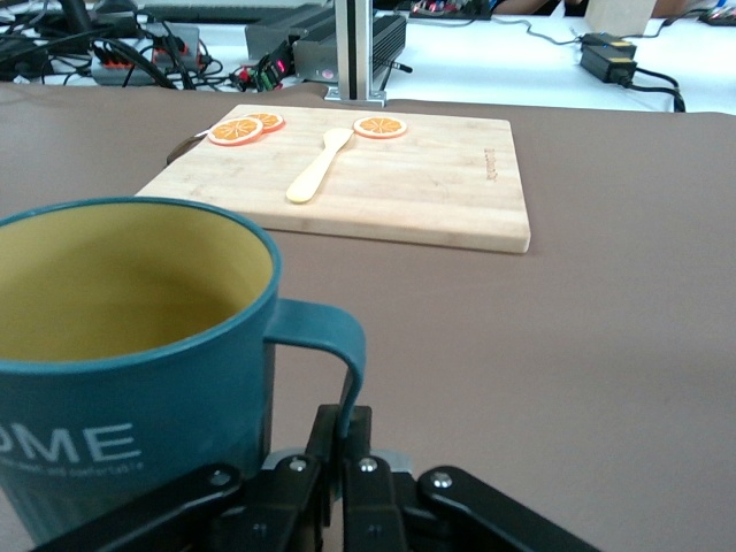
depth of the point at (619, 294): 31.1 cm
the point at (38, 352) distance to camera: 12.3 cm
the point at (146, 257) distance from lens: 13.6 cm
camera-to-point at (474, 383) distance: 25.4 cm
